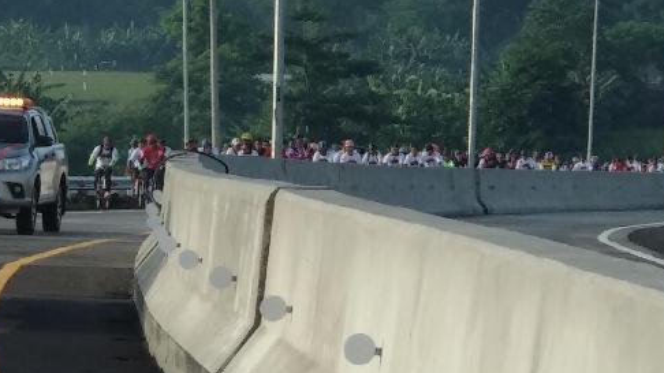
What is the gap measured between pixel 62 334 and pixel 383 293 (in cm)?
772

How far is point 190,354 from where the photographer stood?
12.6 metres

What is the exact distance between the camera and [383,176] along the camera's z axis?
47.7 metres

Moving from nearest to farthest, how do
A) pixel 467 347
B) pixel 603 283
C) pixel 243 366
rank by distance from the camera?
1. pixel 603 283
2. pixel 467 347
3. pixel 243 366

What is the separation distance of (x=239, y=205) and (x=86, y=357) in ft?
8.55

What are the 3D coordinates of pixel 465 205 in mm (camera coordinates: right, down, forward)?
(2780, 400, 51820)

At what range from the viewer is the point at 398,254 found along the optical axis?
8896 millimetres

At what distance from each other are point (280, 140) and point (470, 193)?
33.8 feet

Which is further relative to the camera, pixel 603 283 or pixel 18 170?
pixel 18 170

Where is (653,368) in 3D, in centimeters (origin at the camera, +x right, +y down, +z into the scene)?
(75, 43, 583)

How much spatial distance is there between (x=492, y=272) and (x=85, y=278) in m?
15.1

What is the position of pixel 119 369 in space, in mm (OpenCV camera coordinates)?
(-1242, 1071, 14405)

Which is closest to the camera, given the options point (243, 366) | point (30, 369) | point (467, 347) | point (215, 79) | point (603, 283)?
point (603, 283)

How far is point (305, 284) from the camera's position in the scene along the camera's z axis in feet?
34.6

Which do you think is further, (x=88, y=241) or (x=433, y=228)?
(x=88, y=241)

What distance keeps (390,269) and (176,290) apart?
581 cm

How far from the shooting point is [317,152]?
62436mm

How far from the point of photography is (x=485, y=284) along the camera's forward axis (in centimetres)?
757

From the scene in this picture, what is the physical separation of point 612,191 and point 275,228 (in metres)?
49.5

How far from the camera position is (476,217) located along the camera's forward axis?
50324 millimetres

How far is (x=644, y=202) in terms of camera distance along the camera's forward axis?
6204cm

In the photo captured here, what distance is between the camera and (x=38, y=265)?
944 inches
